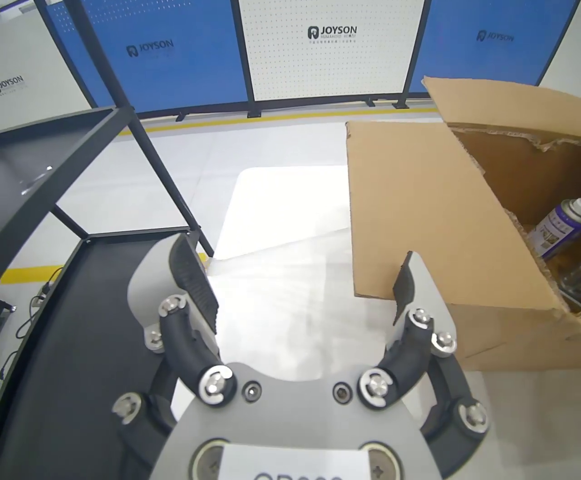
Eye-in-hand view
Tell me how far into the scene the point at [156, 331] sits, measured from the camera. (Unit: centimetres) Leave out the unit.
7.8
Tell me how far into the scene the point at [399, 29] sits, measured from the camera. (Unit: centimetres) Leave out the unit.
160.7
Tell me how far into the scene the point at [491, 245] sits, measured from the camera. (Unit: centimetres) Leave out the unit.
14.0
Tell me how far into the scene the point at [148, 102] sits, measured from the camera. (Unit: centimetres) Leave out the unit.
182.4
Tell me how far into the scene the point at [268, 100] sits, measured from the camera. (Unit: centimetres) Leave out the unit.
196.1
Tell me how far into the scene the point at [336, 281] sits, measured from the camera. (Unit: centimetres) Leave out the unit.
30.4
